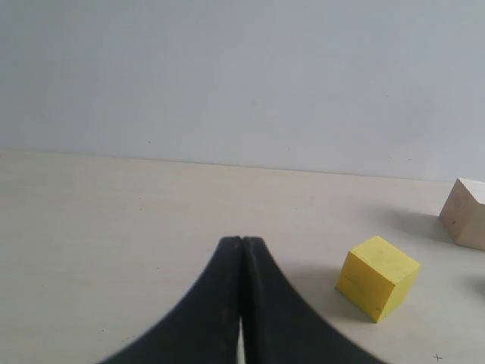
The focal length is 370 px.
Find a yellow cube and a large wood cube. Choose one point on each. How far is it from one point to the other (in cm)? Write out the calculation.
Yellow cube: at (377, 277), depth ~ 40.6 cm
Large wood cube: at (466, 212), depth ~ 56.5 cm
Offset across the image ~ 19.7 cm
Depth offset = 56.5 - 40.6 = 15.9 cm
Straight-line distance = sqrt(offset across the image**2 + depth offset**2) = sqrt(19.7**2 + 15.9**2) = 25.3 cm
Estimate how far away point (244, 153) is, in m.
0.681
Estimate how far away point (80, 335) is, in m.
0.351
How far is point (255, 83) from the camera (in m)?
0.619
